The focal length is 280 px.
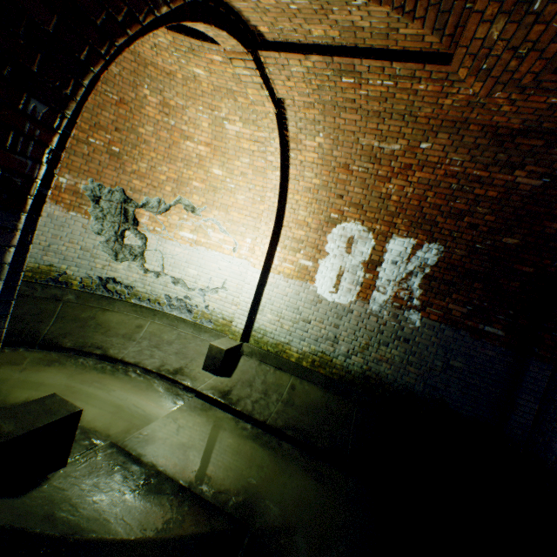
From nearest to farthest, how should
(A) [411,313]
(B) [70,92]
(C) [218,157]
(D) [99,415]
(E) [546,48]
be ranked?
(B) [70,92] → (E) [546,48] → (D) [99,415] → (A) [411,313] → (C) [218,157]

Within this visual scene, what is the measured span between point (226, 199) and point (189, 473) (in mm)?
4754

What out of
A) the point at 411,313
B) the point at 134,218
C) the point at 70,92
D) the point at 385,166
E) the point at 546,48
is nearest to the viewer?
the point at 70,92

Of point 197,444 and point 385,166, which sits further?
point 385,166

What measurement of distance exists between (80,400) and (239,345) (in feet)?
9.04

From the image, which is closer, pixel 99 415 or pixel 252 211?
pixel 99 415

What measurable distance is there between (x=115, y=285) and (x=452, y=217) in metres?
6.67

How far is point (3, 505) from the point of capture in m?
1.80

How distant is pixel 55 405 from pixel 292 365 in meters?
3.89

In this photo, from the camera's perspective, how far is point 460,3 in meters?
2.20

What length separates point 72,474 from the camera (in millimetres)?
2402

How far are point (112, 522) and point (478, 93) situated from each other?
505 cm

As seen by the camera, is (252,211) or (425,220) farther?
(252,211)

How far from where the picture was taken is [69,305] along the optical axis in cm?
561

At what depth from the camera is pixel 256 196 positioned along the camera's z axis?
224 inches

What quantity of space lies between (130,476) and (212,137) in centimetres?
522

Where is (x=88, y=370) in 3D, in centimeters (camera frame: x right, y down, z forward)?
(-297, 143, 435)

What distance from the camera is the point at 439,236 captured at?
473 centimetres

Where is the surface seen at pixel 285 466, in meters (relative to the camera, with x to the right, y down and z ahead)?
(0.10, 2.43, 3.59)

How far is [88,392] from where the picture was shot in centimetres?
383

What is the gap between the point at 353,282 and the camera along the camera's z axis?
5355mm

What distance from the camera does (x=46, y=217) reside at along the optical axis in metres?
5.38

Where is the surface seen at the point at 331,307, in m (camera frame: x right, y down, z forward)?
(1.03, 0.57, 5.47)
